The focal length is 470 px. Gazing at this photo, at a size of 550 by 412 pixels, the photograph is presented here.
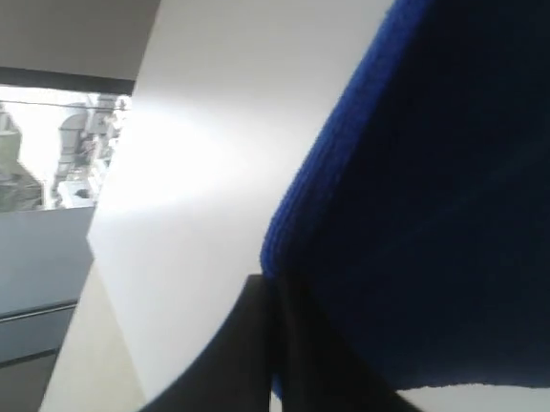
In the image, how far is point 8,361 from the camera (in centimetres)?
217.9

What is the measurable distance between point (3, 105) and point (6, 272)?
3.136ft

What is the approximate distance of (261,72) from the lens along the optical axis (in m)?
0.495

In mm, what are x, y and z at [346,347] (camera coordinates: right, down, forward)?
(12, 25, 84)

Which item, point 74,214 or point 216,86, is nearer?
point 216,86

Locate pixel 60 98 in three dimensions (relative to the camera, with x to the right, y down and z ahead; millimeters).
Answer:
(-603, -302, 1310)

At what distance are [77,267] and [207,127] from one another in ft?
5.980

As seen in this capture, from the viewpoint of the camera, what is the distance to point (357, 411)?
65mm

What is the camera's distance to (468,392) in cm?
32.8

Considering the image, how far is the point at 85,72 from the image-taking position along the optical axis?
3.691ft

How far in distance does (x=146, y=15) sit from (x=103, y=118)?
0.490 m

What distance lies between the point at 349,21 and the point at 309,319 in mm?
361

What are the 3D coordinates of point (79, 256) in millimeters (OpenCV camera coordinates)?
(-871, 222, 2108)

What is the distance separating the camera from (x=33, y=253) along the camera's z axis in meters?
1.937

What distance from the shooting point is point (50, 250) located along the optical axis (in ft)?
6.463

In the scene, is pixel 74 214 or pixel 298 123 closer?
pixel 298 123

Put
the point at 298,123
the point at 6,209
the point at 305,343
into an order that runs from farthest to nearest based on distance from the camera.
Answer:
the point at 6,209, the point at 298,123, the point at 305,343

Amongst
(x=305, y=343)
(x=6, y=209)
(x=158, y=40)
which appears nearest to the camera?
(x=305, y=343)

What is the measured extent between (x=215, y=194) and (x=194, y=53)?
18.8 cm

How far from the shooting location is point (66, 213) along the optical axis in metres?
1.826

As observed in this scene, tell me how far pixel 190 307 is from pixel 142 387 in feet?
0.669

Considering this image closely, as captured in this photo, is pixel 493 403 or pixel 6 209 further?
pixel 6 209

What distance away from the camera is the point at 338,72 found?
410mm
